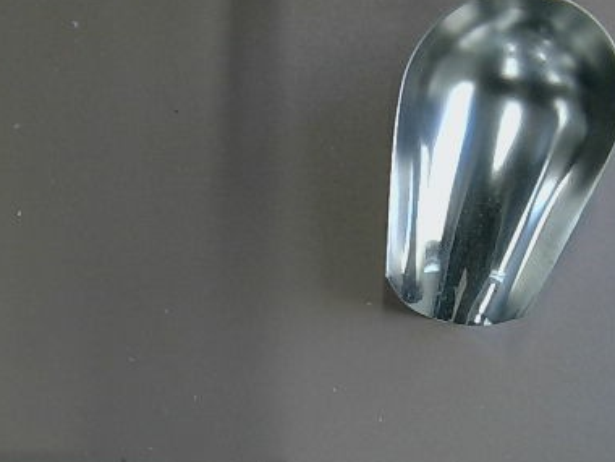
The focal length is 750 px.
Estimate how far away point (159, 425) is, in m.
0.361
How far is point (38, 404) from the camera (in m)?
0.361
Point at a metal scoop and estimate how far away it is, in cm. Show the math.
Location: (510, 107)
Opposite edges: (398, 102), (612, 145)
Size in pixels = √((612 - 398)² + (145 - 102)²) = 218 px
True size ≈ 9.4 cm
Depth = focal length × true size / size in pixels = 750 × 9.4 / 218 = 32.3 cm
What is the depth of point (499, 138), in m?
0.333
